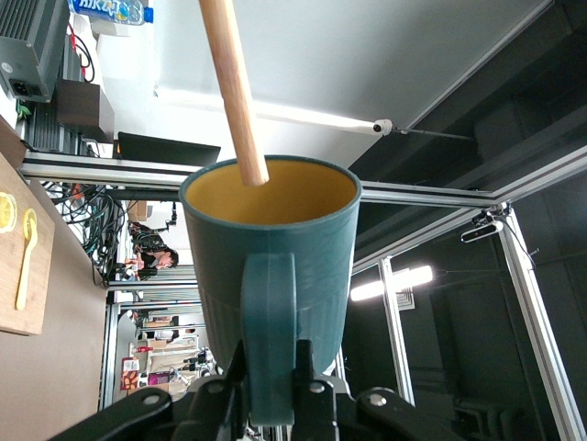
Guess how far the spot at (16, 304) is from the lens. 58.6 centimeters
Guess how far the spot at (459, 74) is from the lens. 346.5 centimeters
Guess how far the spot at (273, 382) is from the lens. 12.0 centimeters
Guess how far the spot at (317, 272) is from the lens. 12.7 centimeters
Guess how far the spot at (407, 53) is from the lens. 317.3 centimeters
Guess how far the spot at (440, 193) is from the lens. 97.0 centimeters
